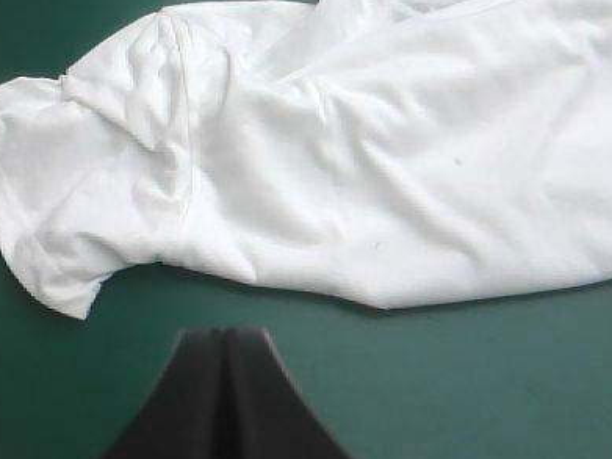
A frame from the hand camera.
**The white T-shirt at pixel (x=496, y=122), left of the hand or right of it?**
right

**How far forward, along the gripper's axis, is the sleeve at pixel (x=79, y=159) from the tips of the jaws (m)?**
0.355

**if the hand moves 0.2 metres straight ahead, does it still fall short of the white T-shirt at pixel (x=496, y=122)
Reply YES or NO.**
YES

**How far must I translate sideways so my jaws align with the sleeve at pixel (x=79, y=159) (m)? Positive means right.**
-0.087

